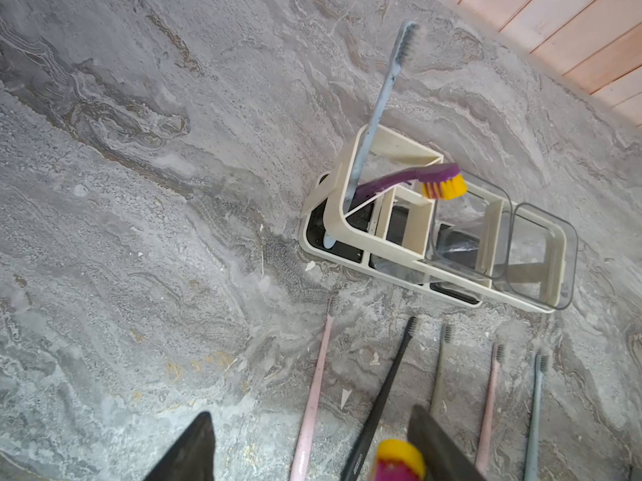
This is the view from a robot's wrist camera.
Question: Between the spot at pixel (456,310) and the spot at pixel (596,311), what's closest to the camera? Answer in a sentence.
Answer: The nearer to the camera, of the spot at pixel (456,310) and the spot at pixel (596,311), is the spot at pixel (456,310).

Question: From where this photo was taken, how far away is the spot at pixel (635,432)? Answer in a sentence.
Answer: Seen from the camera, the spot at pixel (635,432) lies at a depth of 43.3 cm.

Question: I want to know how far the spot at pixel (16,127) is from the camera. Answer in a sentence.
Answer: The distance from the camera to the spot at pixel (16,127) is 24.5 cm.

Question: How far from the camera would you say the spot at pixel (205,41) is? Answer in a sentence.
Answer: From where the picture was taken, the spot at pixel (205,41) is about 30.4 cm away.

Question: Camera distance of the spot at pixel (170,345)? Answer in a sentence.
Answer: The estimated depth of the spot at pixel (170,345) from the camera is 26.1 cm.

